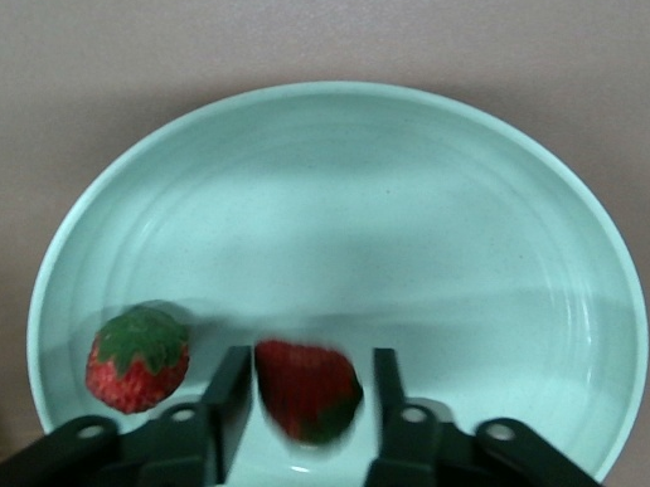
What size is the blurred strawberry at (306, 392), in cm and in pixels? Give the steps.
Actual size ≈ 3.1 cm
Edge pixels: (260, 392), (362, 392)
Apparent size = 362 - 260 = 102 px
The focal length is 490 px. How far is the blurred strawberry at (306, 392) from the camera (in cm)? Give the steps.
Distance from the camera = focal length · actual size / apparent size = 490 · 3.1 / 102 = 14.9 cm
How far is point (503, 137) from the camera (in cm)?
13.6
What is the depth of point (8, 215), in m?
0.17
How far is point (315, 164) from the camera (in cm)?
15.8
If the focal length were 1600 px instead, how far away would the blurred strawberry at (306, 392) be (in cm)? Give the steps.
Distance from the camera = focal length · actual size / apparent size = 1600 · 3.1 / 102 = 48.6 cm
